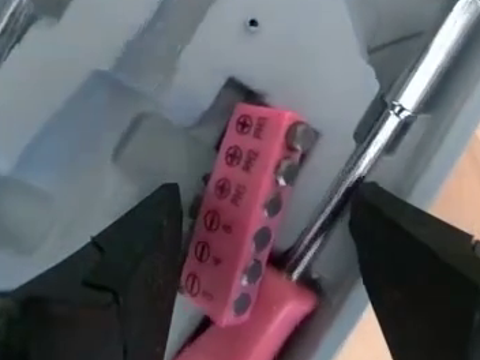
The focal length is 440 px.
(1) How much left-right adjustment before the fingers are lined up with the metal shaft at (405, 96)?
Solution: 3.3 cm right
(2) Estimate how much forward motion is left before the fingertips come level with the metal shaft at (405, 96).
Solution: approx. 1.2 cm
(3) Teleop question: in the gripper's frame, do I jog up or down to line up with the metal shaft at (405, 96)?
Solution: up
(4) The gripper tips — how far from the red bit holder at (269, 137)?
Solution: approx. 2.0 cm
